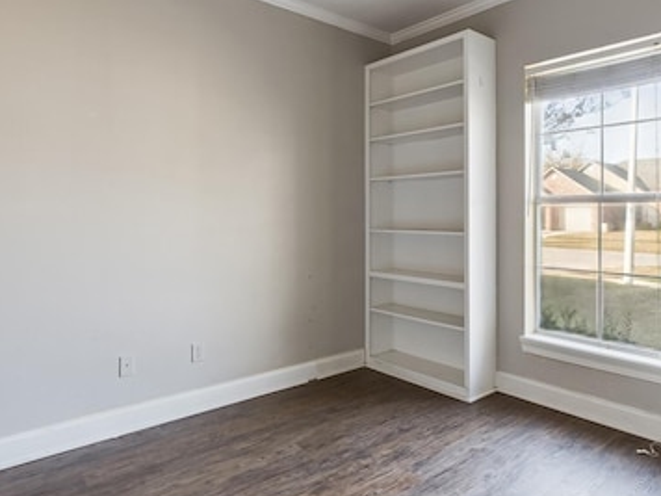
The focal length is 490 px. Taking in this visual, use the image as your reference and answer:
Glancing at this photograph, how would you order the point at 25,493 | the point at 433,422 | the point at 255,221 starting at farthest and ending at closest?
the point at 255,221 → the point at 433,422 → the point at 25,493

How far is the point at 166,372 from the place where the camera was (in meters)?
3.26

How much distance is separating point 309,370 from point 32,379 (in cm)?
173

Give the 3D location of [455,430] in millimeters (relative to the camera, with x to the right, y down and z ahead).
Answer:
(760, 1071, 2904)

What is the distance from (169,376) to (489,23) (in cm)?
322

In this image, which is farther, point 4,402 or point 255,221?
point 255,221

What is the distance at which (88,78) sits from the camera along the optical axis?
2.94 metres

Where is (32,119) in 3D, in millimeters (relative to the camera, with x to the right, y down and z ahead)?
(-1528, -682, 2798)

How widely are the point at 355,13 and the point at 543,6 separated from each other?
145 cm

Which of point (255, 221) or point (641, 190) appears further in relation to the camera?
point (255, 221)

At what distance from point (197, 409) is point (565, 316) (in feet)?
8.05

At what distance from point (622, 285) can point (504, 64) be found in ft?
5.55

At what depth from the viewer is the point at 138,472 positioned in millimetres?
2683

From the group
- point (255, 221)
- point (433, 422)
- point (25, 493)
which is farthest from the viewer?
point (255, 221)

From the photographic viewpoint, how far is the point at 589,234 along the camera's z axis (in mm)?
2908

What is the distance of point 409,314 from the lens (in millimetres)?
3797

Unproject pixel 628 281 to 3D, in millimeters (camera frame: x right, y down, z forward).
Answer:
(1778, 198, 2728)

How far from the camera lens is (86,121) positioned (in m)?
2.94

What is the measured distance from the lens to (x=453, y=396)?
338cm

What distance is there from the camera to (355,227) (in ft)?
13.6

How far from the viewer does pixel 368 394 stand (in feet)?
11.6

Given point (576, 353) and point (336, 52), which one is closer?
point (576, 353)

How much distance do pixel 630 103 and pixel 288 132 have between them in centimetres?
232
